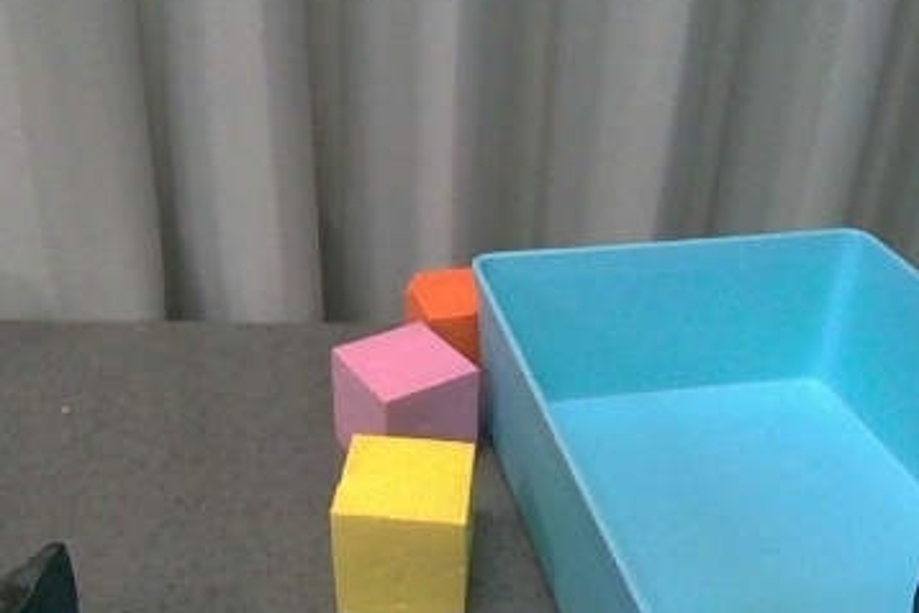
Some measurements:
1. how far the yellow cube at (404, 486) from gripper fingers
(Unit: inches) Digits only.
13.4
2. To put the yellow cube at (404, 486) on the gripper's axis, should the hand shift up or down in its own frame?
down
